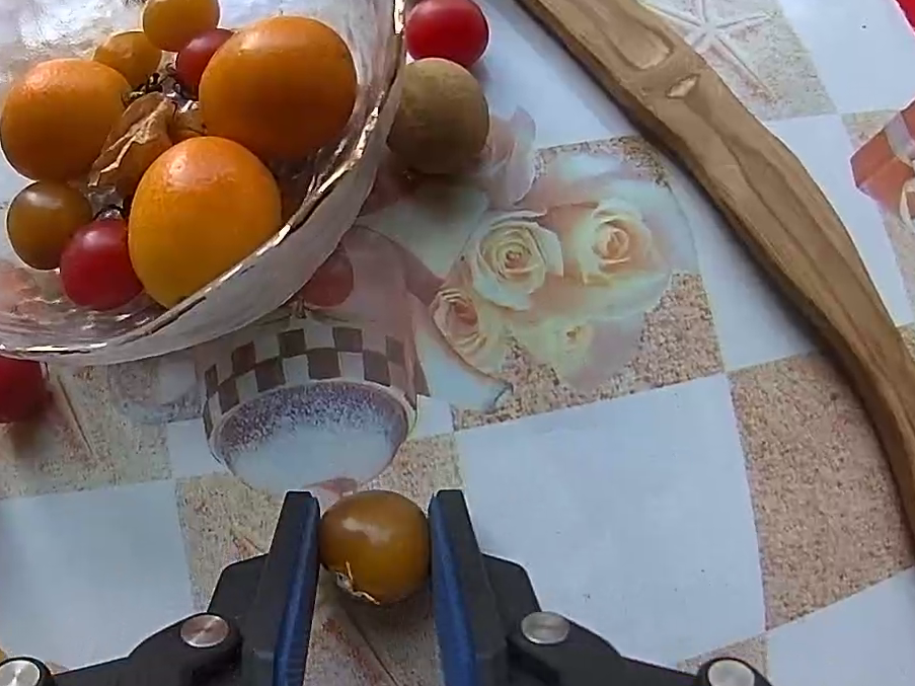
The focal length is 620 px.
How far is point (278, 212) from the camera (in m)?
0.126
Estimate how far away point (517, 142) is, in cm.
14.7
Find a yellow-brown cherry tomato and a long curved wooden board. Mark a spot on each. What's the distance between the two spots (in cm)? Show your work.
Yellow-brown cherry tomato: pixel (376, 544), depth ≈ 11.0 cm
Long curved wooden board: pixel (720, 139), depth ≈ 12.8 cm
Gap in the image plane ≈ 12.1 cm
Depth gap = 12.8 - 11.0 = 1.8 cm
Distance = sqrt(gap in the image plane^2 + depth gap^2) = sqrt(12.1^2 + 1.8^2) = 12.2 cm
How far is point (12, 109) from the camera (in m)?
0.130
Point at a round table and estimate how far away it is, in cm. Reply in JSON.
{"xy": [639, 536], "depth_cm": 12.5}
